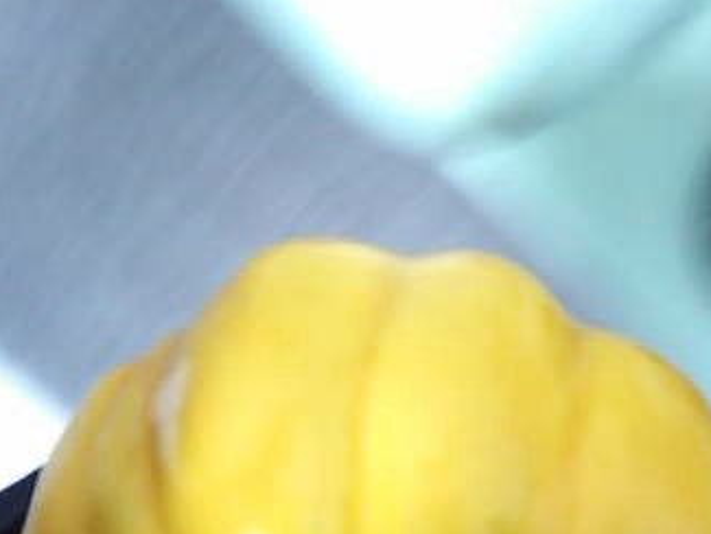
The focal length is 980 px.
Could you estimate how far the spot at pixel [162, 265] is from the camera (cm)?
I'd say 27.0 cm.
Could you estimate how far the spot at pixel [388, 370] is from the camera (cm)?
I'd say 8.1 cm.
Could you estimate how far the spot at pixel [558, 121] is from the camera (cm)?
I'd say 18.0 cm.
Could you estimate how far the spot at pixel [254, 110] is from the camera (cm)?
I'd say 25.2 cm.
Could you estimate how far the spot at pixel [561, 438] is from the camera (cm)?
I'd say 8.1 cm.
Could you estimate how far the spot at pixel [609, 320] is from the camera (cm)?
I'd say 19.1 cm.
